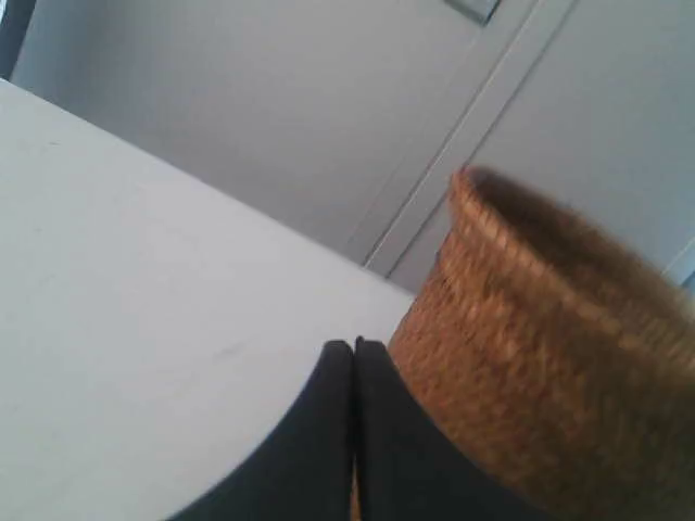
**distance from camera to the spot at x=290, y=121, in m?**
Looks like 0.949 m.

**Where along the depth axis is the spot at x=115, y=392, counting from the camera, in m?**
Close to 0.359 m.

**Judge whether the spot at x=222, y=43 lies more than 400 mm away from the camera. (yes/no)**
yes

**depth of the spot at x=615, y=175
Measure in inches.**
I'd estimate 34.8 in.

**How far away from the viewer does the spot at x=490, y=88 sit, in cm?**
Estimated at 87.2 cm.

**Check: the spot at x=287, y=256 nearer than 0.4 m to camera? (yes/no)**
no

